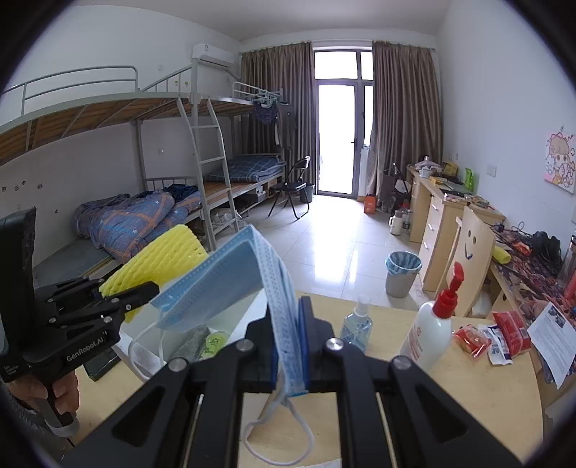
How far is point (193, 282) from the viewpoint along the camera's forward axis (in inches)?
4.82

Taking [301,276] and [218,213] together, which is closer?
[301,276]

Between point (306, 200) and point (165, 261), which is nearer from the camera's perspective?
point (165, 261)

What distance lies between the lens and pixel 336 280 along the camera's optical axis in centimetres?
171.7

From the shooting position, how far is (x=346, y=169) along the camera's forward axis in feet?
11.286

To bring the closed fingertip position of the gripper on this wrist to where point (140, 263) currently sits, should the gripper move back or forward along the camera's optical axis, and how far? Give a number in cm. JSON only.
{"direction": "forward", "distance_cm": 3.9}

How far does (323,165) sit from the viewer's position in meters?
3.538

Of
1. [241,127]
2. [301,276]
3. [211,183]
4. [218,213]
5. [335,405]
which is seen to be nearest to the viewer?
[335,405]

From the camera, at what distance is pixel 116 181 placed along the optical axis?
5.761 feet

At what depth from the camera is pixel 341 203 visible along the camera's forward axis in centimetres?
339.0

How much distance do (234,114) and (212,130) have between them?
1.430 feet

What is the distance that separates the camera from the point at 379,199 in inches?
116.50

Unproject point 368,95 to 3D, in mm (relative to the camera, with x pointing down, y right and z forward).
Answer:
(-2370, 1258, 2730)

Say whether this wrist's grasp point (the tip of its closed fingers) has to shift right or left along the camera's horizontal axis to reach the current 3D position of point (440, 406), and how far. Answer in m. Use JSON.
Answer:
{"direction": "right", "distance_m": 0.045}

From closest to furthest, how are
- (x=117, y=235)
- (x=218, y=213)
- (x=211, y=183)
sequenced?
1. (x=117, y=235)
2. (x=218, y=213)
3. (x=211, y=183)

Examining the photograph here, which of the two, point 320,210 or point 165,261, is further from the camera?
point 320,210

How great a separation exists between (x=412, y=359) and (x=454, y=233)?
4.614ft

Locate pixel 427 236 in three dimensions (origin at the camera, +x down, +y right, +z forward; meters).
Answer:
(-0.073, 1.125, 1.533)

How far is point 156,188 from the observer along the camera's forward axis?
2.204m

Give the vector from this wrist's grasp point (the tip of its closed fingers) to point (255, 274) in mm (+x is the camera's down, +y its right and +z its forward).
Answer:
(-18, -22, 9)

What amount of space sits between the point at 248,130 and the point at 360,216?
2.474 metres

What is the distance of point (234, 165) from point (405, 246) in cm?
265.6

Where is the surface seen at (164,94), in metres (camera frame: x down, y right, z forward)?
(-1.124, -0.920, 1.160)

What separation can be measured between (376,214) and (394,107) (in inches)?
65.72

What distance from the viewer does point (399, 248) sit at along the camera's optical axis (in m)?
2.111

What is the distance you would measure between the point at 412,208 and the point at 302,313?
262.9cm

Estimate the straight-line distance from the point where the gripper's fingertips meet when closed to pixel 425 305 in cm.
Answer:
20.4
